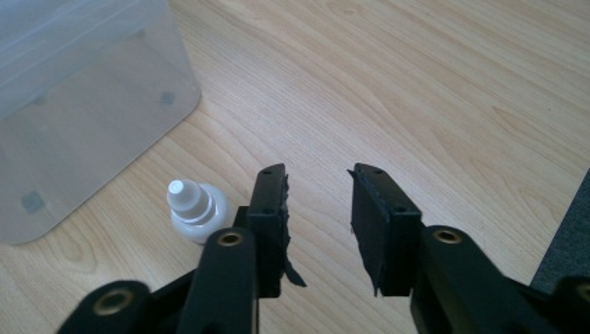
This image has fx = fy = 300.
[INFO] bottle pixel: (x=194, y=209)
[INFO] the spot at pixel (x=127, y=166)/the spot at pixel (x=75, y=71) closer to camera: The spot at pixel (x=75, y=71)
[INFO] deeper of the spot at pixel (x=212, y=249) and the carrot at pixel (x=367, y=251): Carrot not found
